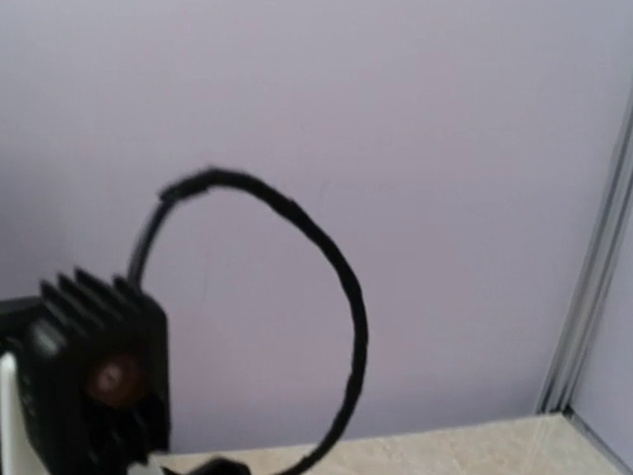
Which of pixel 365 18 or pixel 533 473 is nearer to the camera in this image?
pixel 365 18

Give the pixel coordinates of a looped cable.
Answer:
(356, 306)

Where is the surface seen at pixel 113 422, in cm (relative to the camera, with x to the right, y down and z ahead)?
(-5.0, 4.6, 15.1)

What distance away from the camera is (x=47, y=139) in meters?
0.567

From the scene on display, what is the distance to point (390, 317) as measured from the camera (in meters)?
0.769

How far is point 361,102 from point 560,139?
27.4cm

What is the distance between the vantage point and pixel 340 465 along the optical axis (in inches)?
27.78

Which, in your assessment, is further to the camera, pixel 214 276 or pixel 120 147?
pixel 214 276

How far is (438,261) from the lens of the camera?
761mm

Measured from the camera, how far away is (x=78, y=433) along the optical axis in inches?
5.59

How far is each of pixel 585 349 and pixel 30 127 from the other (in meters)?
0.773

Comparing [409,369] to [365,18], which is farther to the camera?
[409,369]

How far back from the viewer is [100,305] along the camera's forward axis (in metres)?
0.142

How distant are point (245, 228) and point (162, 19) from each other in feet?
0.746

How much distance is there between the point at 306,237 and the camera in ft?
2.268

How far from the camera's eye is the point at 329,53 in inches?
24.58

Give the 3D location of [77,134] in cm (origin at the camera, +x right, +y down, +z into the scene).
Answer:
(-22.4, -9.7, 57.4)

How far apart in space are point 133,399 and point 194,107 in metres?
0.482
